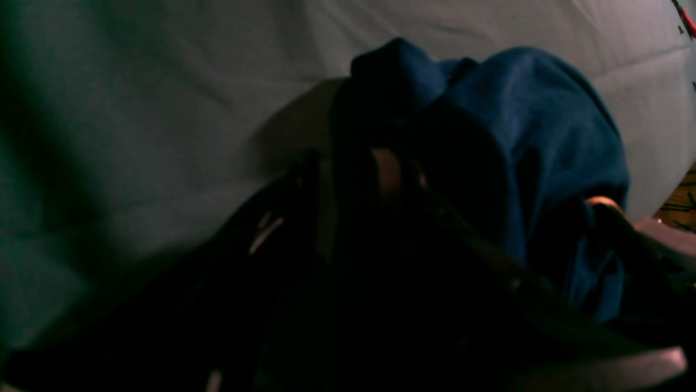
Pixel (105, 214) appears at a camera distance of 118 mm.
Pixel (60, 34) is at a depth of 115 mm.
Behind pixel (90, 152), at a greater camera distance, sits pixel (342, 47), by 49 mm.
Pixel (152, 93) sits 128 mm from the camera.
